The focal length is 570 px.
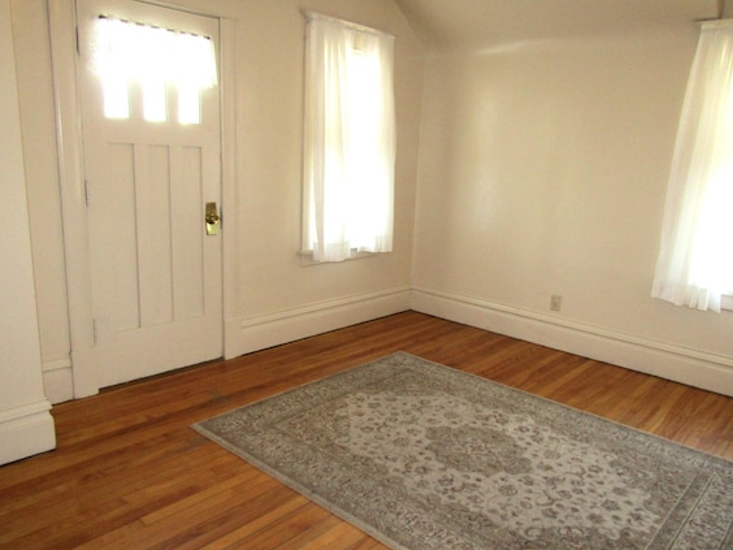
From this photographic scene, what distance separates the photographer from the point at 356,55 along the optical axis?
4.51 metres

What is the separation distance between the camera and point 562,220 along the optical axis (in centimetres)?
456

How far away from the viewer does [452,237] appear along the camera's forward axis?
5.30 m

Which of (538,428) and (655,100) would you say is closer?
(538,428)

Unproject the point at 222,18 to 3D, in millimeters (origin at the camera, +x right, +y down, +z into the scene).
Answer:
(-916, -1635, 3673)

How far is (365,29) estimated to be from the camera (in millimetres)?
4475

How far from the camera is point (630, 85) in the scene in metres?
4.07

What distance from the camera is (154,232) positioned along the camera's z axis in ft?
11.7

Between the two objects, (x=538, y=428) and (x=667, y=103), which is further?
(x=667, y=103)

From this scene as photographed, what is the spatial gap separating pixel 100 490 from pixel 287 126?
271 centimetres

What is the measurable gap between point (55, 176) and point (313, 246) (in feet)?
6.08

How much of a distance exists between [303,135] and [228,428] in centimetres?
224

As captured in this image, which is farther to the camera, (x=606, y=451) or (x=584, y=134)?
(x=584, y=134)

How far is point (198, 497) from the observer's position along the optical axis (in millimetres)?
2512

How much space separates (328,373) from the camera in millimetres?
3927

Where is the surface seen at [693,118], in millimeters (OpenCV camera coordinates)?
(2164, -1032, 3713)

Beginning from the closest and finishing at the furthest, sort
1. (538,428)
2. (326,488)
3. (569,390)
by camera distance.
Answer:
(326,488), (538,428), (569,390)

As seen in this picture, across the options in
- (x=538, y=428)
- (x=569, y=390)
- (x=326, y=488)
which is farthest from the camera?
(x=569, y=390)

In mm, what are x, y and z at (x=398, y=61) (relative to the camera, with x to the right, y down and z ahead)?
(281, -1869, 4998)

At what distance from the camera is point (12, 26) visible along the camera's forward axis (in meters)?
2.71

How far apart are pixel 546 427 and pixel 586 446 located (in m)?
0.26

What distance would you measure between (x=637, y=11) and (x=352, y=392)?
10.5 ft

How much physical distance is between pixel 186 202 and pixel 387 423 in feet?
6.21
